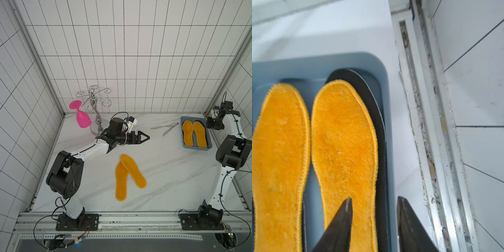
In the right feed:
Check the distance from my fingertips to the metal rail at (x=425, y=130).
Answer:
5 inches.
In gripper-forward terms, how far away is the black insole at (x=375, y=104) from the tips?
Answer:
3 inches.
